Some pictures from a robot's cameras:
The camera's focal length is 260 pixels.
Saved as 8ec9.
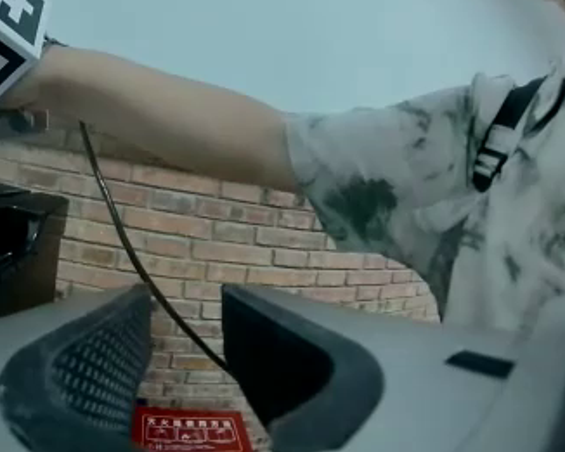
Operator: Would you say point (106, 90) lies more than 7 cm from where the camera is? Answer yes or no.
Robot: Yes
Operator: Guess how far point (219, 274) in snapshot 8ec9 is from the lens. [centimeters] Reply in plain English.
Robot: Point (219, 274) in snapshot 8ec9 appears at a camera distance of 74.5 cm.
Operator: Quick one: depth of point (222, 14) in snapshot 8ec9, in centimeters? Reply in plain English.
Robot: Point (222, 14) in snapshot 8ec9 lies at roughly 45.5 cm from the camera.
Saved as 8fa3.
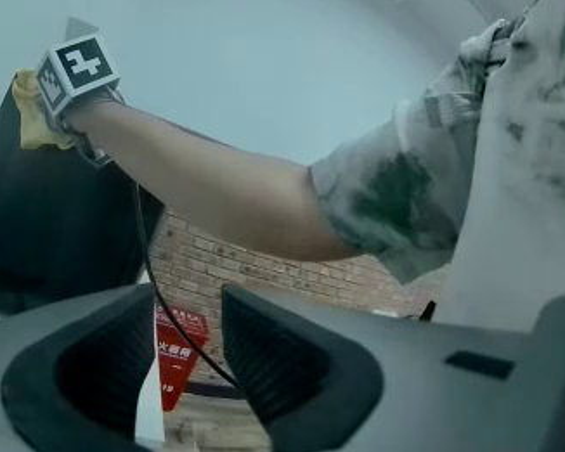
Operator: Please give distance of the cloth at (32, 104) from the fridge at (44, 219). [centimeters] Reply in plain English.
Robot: Straight-line distance, the cloth at (32, 104) to the fridge at (44, 219): 20.8 cm.
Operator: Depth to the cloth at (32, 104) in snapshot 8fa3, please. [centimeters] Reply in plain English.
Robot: The depth of the cloth at (32, 104) in snapshot 8fa3 is 25.6 cm.
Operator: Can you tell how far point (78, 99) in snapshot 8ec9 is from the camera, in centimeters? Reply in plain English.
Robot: The camera's distance to point (78, 99) in snapshot 8ec9 comes out to 14.8 cm.
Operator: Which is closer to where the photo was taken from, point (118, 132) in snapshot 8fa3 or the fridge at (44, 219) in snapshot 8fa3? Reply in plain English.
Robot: Of point (118, 132) in snapshot 8fa3 and the fridge at (44, 219) in snapshot 8fa3, the one in front from the camera's view is point (118, 132) in snapshot 8fa3.
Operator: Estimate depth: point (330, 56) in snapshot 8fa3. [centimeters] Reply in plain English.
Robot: Point (330, 56) in snapshot 8fa3 appears at a camera distance of 141.7 cm.
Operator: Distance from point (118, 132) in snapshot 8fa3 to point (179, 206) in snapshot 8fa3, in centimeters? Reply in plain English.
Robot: In the real scene, point (179, 206) in snapshot 8fa3 and point (118, 132) in snapshot 8fa3 are separated by 10.5 cm, point to point.
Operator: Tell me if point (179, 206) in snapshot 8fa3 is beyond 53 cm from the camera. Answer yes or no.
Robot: No
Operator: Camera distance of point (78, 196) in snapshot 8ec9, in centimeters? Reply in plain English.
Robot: The camera sees point (78, 196) in snapshot 8ec9 at a depth of 52.0 cm.
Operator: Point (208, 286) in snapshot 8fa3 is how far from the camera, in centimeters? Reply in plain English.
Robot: The range from the camera to point (208, 286) in snapshot 8fa3 is 142.1 cm.
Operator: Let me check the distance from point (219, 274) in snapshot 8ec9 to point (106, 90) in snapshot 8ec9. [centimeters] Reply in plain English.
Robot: Point (106, 90) in snapshot 8ec9 lies at a distance from point (219, 274) in snapshot 8ec9 of about 64.4 cm.
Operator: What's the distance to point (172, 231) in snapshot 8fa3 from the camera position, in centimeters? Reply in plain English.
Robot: The camera's distance to point (172, 231) in snapshot 8fa3 comes out to 127.9 cm.
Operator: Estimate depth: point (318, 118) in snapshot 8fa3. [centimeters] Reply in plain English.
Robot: Point (318, 118) in snapshot 8fa3 is at a depth of 141.9 cm.
